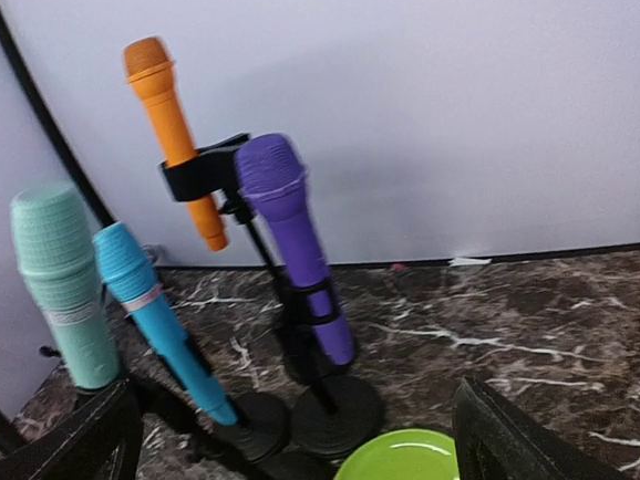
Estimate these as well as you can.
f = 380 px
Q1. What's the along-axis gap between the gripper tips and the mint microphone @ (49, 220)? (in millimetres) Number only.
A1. 76

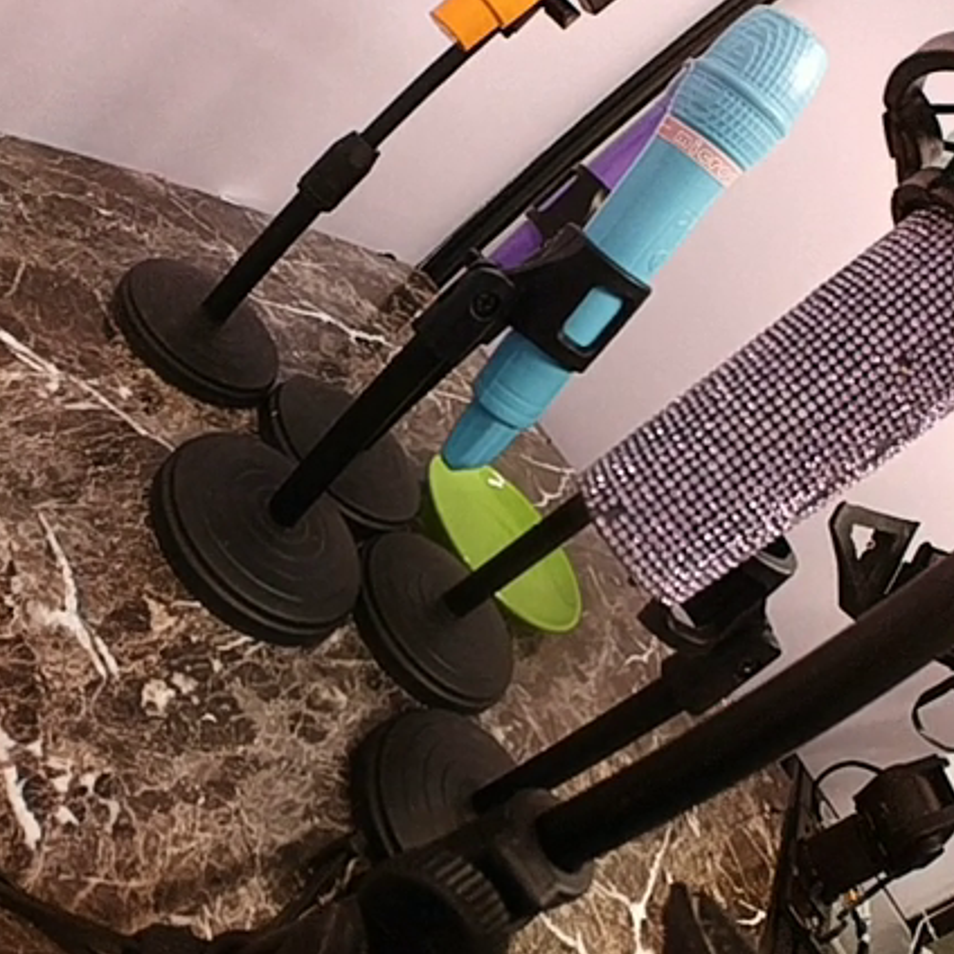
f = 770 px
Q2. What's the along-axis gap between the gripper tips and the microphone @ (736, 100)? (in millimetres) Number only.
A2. 220

